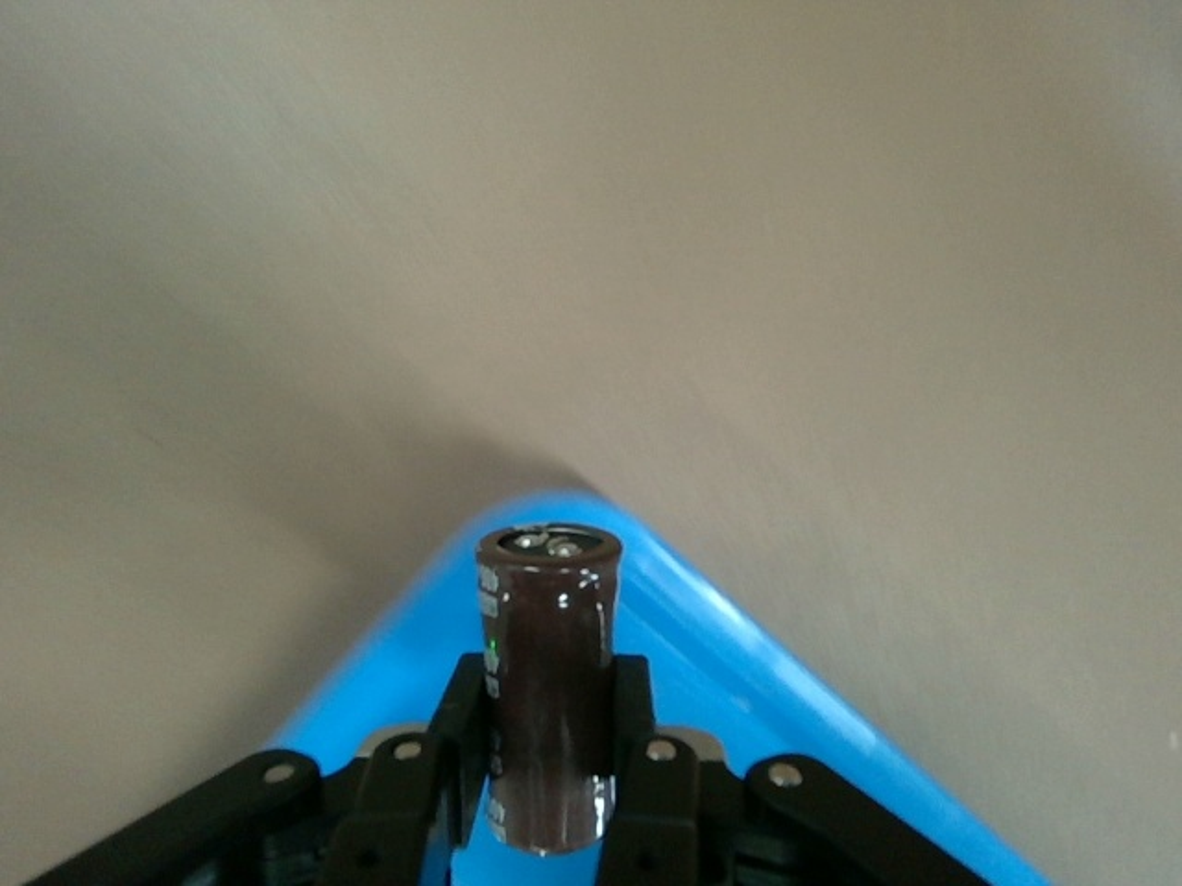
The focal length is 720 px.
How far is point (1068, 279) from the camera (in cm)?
23.3
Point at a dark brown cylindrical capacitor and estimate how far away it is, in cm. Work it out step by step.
Pixel: (547, 576)
Edges: (488, 689), (610, 689)
Span in the image = 610 - 488 = 122 px
Actual span: about 2.5 cm
Depth = focal length * actual span / span in the image = 720 * 2.5 / 122 = 14.8 cm
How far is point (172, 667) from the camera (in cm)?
21.5
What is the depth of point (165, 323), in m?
0.20
